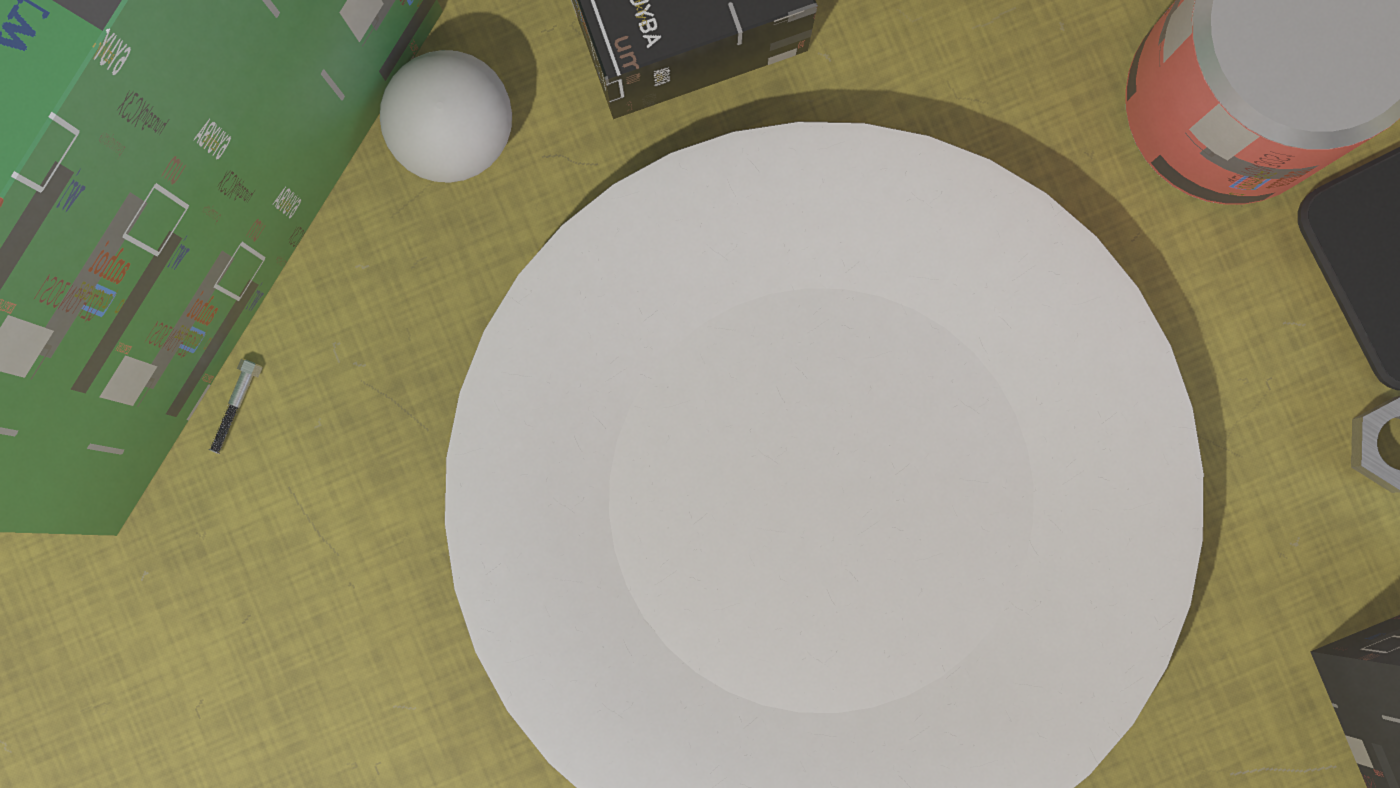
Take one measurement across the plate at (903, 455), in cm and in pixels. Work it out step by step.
Real size ≈ 22.5 cm
Edges: (447, 455), (1199, 455)
Size in the image = 1199 - 447 = 752 px
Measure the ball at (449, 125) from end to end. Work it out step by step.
Real size ≈ 3.9 cm
Edges: (421, 55), (470, 177)
Size in the image = √((470 - 421)² + (177 - 55)²) = 131 px
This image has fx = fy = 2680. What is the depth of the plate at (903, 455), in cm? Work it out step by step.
Depth = focal length × real size / size in the image = 2680 × 22.5 / 752 = 80.2 cm
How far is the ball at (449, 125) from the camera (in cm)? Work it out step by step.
Depth = focal length × real size / size in the image = 2680 × 3.9 / 131 = 79.8 cm
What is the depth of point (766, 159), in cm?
81.0
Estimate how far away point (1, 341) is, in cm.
59.0
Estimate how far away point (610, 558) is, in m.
0.818
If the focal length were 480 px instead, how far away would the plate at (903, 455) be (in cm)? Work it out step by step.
Depth = focal length × real size / size in the image = 480 × 22.5 / 752 = 14.4 cm
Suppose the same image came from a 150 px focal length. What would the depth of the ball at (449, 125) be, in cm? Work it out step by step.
Depth = focal length × real size / size in the image = 150 × 3.9 / 131 = 4.5 cm
